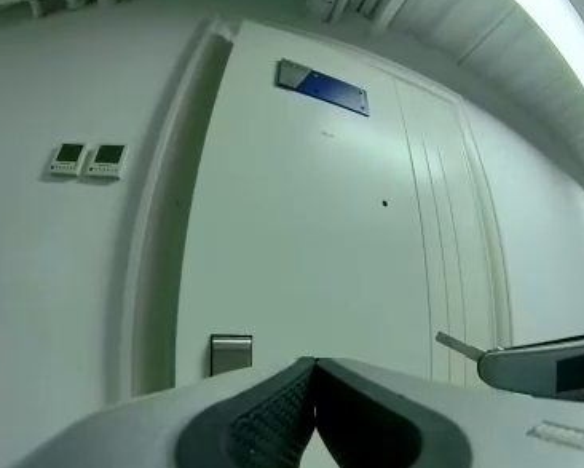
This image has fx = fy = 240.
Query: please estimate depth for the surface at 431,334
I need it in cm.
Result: 49.8 centimetres
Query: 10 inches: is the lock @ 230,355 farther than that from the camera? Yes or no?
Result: yes
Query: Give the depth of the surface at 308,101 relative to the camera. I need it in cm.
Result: 56.3 centimetres
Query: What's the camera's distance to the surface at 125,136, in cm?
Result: 47.4 centimetres
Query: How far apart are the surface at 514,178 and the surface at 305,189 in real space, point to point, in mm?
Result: 1126 millimetres
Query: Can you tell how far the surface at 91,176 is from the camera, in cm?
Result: 43.7 centimetres
